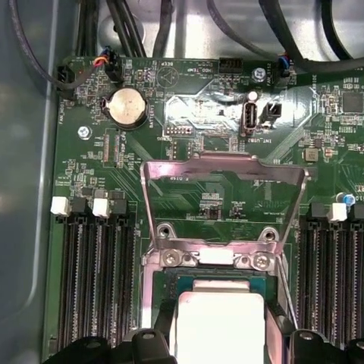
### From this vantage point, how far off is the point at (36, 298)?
15.8 centimeters

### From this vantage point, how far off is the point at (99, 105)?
16.7 centimeters

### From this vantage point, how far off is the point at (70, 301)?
16.0 centimeters

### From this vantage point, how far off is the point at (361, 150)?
15.5 centimeters

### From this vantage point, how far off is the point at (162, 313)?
13.6 centimeters

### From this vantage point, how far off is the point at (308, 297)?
15.0 centimeters

